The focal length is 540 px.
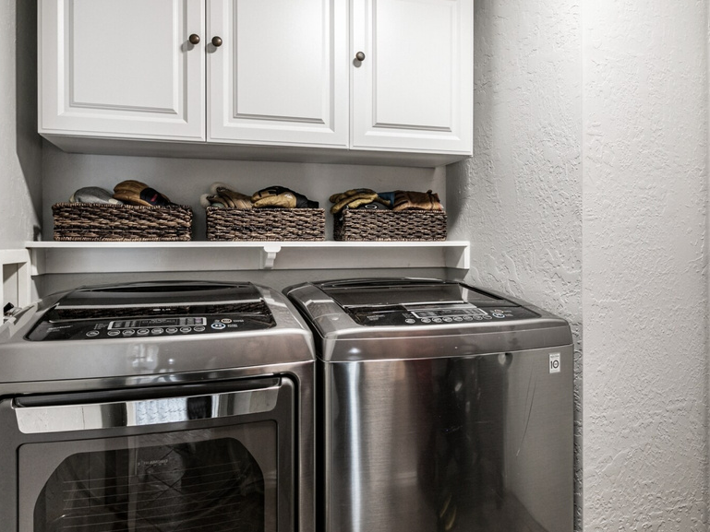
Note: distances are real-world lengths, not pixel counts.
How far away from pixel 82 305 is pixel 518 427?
115cm

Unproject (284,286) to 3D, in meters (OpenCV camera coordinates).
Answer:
(-0.25, 0.07, 1.96)

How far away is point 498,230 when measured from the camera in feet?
5.81

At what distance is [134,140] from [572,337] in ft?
4.37

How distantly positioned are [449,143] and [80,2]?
113 centimetres

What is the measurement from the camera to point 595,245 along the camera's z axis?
1430 millimetres

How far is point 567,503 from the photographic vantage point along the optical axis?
4.59 ft

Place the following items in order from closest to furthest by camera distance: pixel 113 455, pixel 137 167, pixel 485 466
pixel 113 455 → pixel 485 466 → pixel 137 167

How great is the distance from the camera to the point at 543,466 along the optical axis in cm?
137

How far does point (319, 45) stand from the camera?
1.65m

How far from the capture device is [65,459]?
1.05 m

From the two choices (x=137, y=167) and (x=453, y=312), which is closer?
(x=453, y=312)

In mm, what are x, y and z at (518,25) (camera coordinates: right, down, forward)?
(498, -734, 1667)

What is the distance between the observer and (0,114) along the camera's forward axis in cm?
133

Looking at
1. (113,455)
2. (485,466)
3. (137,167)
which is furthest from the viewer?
(137,167)

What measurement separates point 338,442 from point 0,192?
102 centimetres

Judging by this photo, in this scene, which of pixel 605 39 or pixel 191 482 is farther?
pixel 605 39

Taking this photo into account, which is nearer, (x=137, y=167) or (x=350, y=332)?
(x=350, y=332)

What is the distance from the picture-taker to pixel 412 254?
2099 millimetres

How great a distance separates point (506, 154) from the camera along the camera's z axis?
1.72 metres

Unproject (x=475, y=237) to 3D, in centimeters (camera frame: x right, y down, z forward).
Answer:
(43, -10, 191)

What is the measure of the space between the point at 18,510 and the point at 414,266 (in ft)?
4.82

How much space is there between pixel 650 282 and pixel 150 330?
1.30 metres
